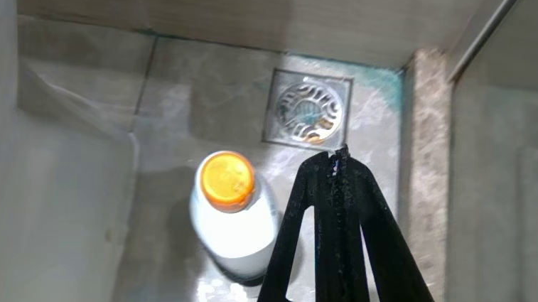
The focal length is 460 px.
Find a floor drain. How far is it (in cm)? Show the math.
Pixel: (309, 109)
Opposite edges: (266, 105), (348, 116)
Span in pixels = sqrt((348 - 266)^2 + (116 - 105)^2) = 83 px
Physical span ≈ 10.4 cm
Depth = focal length * physical span / span in pixels = 460 * 10.4 / 83 = 57.6 cm
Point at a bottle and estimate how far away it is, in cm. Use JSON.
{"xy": [232, 214], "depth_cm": 27.6}
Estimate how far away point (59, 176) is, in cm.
38.7
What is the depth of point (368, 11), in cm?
49.7
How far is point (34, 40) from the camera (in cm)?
59.2
